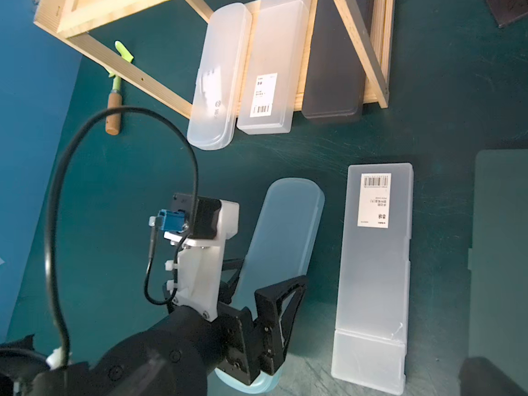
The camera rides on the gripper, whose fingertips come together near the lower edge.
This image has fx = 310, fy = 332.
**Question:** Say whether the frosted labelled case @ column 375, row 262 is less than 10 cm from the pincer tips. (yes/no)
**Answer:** no

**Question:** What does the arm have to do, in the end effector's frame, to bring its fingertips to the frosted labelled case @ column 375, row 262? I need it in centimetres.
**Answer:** 7 cm right / 10 cm down / 20 cm forward

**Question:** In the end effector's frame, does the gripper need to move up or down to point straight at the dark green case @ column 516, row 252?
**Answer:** down

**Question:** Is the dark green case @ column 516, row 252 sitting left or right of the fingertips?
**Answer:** right

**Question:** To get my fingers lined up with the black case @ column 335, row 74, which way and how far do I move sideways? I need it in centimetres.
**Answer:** 3 cm right

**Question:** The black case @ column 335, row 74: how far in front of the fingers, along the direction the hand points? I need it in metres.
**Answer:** about 0.33 m

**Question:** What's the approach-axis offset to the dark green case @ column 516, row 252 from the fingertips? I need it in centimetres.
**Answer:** about 17 cm

